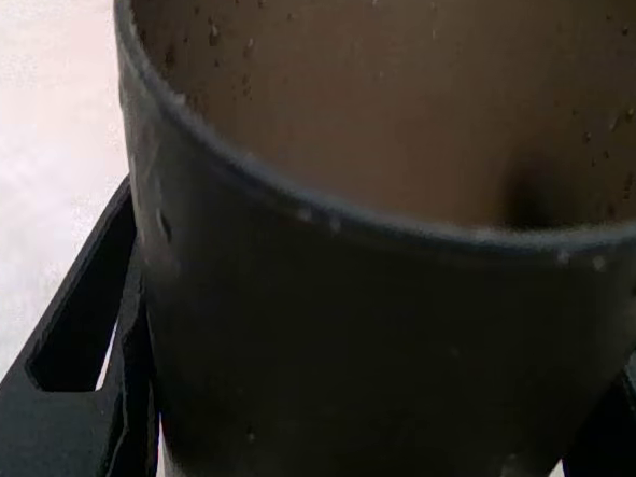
What distance is the spot at pixel (18,213) from the camera at? Use inches. 8.4 inches
Estimate the real-world distance between the spot at pixel (34,184) and the spot at pixel (18,213). Use inches. 0.6 inches
Find the distance between the spot at pixel (48,55) and the camera. Use inches. 11.8 inches
distance camera the spot at pixel (60,124)
Use inches. 10.1 inches
Straight-line distance, the spot at pixel (48,55) to the spot at pixel (60,124)? Use inches. 2.4 inches
